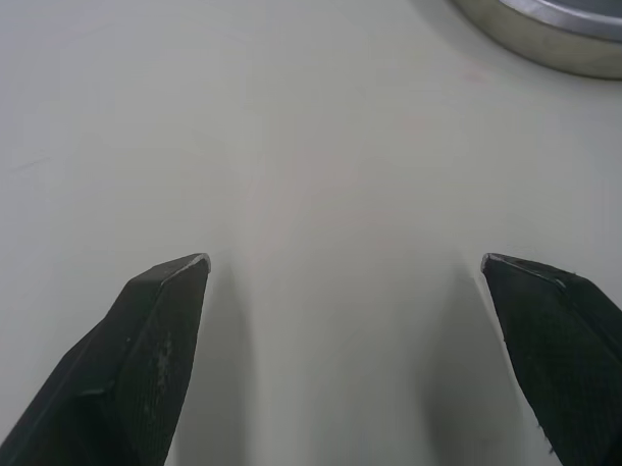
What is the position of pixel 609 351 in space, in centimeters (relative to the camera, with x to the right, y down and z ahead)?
(4.5, 1.8, 6.0)

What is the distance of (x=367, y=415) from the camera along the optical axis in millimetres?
97

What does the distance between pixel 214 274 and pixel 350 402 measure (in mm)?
49

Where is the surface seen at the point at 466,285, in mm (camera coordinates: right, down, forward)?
(42, 14, 107)

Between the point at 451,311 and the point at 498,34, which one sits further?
the point at 498,34

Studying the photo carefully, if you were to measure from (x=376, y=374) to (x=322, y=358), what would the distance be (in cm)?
1.4

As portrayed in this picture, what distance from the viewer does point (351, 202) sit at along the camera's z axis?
119 millimetres

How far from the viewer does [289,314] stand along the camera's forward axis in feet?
0.354

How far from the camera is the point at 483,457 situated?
91 millimetres

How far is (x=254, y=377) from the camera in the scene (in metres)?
0.102

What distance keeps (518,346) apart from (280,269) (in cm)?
6.1

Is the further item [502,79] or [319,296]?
[502,79]

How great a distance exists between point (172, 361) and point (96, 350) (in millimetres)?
17

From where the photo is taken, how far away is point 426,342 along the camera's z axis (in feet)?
0.335

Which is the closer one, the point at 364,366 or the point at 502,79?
the point at 364,366

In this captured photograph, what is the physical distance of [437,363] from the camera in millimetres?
100

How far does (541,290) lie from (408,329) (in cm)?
3.7

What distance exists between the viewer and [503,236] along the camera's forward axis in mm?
112

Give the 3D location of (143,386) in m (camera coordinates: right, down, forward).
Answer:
(-0.026, 0.024, 0.064)

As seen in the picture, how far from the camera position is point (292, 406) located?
9.9 centimetres
